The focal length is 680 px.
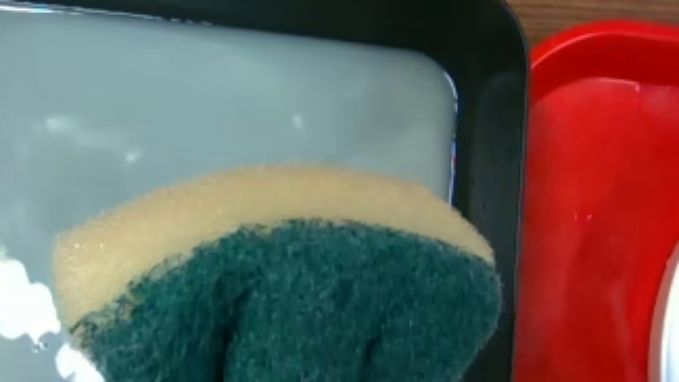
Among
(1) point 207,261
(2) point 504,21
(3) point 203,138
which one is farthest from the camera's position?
(3) point 203,138

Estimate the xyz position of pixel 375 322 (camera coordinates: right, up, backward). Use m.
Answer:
(0.004, -0.016, -0.082)

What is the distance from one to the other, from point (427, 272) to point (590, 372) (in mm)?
163

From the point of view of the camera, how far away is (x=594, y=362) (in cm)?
22.3

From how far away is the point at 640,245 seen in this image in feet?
0.76

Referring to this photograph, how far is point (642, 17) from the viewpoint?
248mm

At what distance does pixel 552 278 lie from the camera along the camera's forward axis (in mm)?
225

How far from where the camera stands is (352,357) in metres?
0.08

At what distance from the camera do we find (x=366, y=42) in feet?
0.74

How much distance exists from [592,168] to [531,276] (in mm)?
43

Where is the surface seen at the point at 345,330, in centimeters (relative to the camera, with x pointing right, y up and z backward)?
(0.1, -1.7, -8.0)

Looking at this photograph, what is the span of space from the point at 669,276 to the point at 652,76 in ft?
0.22

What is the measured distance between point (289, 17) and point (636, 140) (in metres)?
0.12

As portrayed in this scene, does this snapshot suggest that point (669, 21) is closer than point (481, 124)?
No

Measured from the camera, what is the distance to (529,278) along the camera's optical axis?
22.4 cm

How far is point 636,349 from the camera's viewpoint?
0.740ft

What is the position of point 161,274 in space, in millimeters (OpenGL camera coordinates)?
(-20, -9, -73)

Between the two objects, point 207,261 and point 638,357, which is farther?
point 638,357

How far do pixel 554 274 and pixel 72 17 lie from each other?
0.18 meters

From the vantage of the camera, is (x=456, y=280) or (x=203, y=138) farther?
(x=203, y=138)

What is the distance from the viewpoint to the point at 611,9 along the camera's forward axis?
247mm

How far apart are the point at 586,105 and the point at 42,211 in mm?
181

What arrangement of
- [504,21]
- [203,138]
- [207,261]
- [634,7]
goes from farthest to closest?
[634,7] → [203,138] → [504,21] → [207,261]
